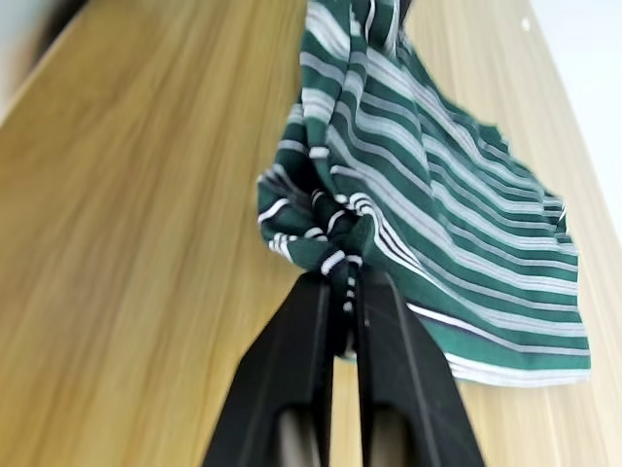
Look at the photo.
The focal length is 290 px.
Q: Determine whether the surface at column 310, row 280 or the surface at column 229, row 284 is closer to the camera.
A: surface at column 310, row 280
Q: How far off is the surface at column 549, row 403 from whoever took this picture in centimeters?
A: 24.4
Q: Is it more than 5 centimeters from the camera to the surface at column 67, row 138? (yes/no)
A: Yes
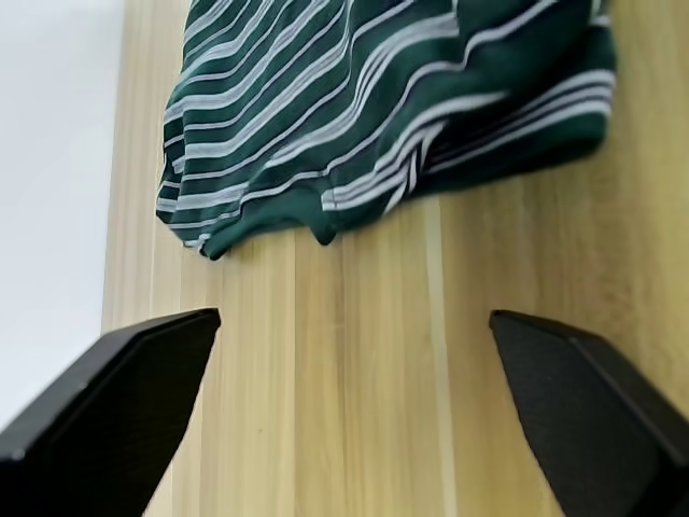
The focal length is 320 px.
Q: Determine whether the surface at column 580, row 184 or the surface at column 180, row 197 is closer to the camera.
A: surface at column 580, row 184
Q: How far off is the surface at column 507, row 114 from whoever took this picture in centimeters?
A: 10.6
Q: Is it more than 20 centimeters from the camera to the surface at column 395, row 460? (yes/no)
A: No
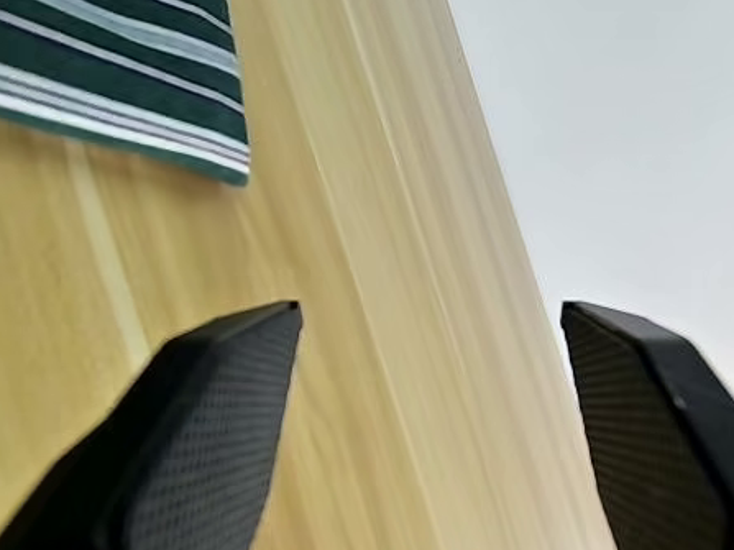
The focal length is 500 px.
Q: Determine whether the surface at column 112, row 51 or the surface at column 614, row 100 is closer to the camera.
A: surface at column 112, row 51
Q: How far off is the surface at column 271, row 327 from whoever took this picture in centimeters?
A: 8.8
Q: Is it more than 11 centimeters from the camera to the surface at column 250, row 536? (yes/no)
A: No
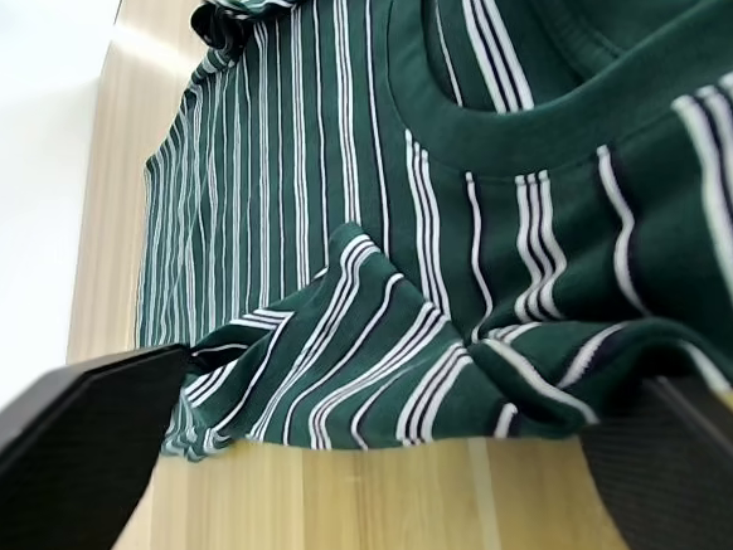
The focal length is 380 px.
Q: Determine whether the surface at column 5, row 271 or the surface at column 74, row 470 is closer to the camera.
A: surface at column 74, row 470
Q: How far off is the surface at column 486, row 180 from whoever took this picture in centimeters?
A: 11.4
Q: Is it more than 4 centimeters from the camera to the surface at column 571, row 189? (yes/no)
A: Yes
